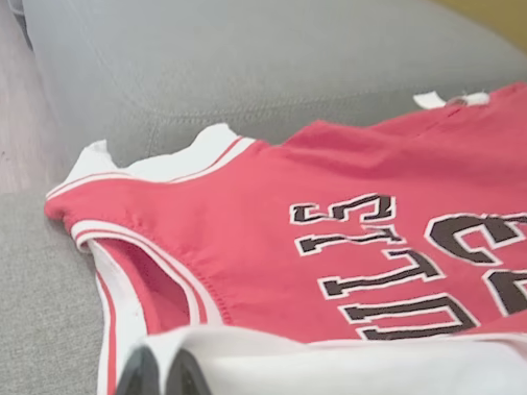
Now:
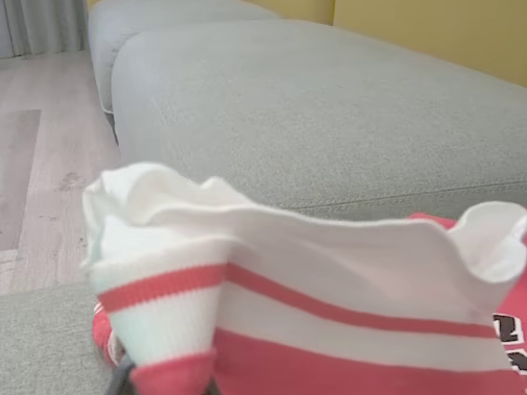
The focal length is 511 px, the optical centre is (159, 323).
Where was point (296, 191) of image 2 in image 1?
[217, 98]
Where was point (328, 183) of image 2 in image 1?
[245, 91]
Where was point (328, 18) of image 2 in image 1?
out of view
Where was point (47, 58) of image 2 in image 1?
out of view
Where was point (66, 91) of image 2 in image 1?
out of view
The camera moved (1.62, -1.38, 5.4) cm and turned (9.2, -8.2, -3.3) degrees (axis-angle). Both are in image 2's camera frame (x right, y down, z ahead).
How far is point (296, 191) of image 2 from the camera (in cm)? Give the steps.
In image 1: (217, 98)
Lens distortion: small
Without the rotation = (217, 98) rotated by (-9.2, 8.2, 3.3) degrees = (298, 191)
Parallax in x = 298 − 296 = 2 px, too small to triangulate
Depth ≈ 48.2 cm
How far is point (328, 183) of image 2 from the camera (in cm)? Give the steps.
In image 1: (245, 91)
Lens distortion: small
Without the rotation = (245, 91) rotated by (-9.2, 8.2, 3.3) degrees = (326, 185)
Parallax in x = 326 − 328 = -2 px, too small to triangulate
Depth ≈ 48.6 cm
